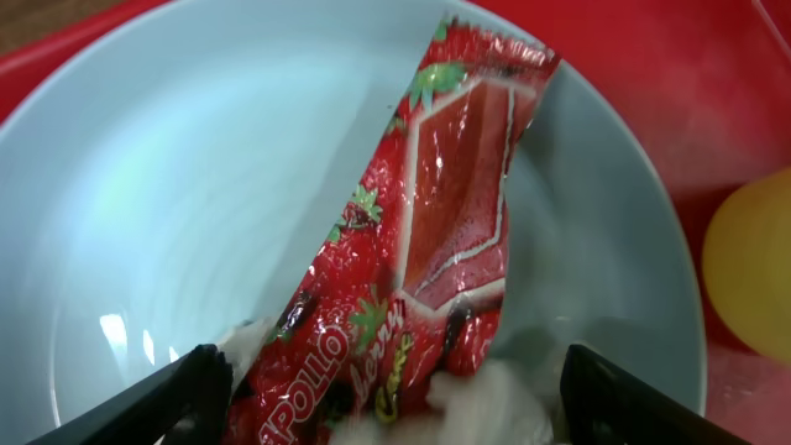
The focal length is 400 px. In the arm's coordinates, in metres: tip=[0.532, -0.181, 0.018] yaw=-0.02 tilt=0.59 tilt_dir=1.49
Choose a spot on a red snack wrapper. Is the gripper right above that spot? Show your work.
Red snack wrapper: at (388, 320)
Going straight down, the gripper lands at: (391, 365)
Offset right in the picture ~ -0.001 m
Offset up in the picture ~ 0.011 m
Picture right, in the arm's axes = (cos(yaw), sin(yaw)) = (cos(-0.02), sin(-0.02)) = (1.000, -0.020)
Picture up, in the arm's axes = (-sin(yaw), cos(yaw)) = (0.020, 1.000)
Move = offset right * picture right + offset up * picture up = -0.001 * (1.000, -0.020) + 0.011 * (0.020, 1.000) = (-0.001, 0.011) m
Target = tip + move = (0.532, -0.181) + (-0.001, 0.011) = (0.531, -0.170) m
Length of the move = sqrt((-0.001)**2 + 0.011**2) = 0.011 m
Lined up (within 0.02 m)? 0.011 < 0.02, so yes
